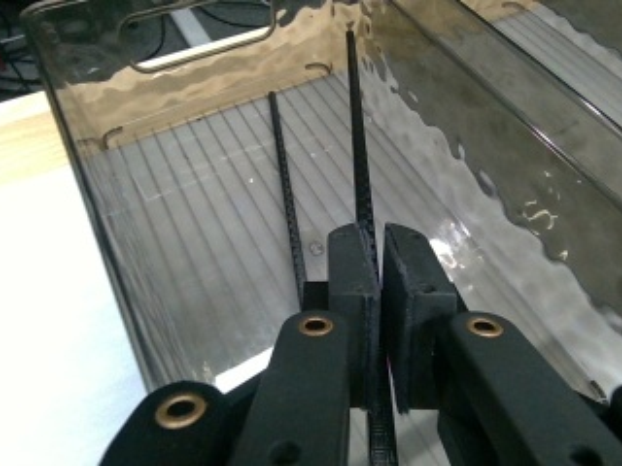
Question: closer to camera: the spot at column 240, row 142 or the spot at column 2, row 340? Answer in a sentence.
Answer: Of the spot at column 240, row 142 and the spot at column 2, row 340, the shallower in depth is the spot at column 2, row 340.

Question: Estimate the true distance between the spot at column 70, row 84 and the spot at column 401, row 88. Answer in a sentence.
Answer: The Euclidean distance from the spot at column 70, row 84 to the spot at column 401, row 88 measures 17.6 cm.

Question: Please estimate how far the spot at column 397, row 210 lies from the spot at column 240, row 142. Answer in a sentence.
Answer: Between the spot at column 397, row 210 and the spot at column 240, row 142, the distance is 10.1 cm.

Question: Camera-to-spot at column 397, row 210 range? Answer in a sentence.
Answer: The depth at the spot at column 397, row 210 is 22.4 cm.

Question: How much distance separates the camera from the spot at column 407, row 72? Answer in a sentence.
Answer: The camera sees the spot at column 407, row 72 at a depth of 21.8 cm.

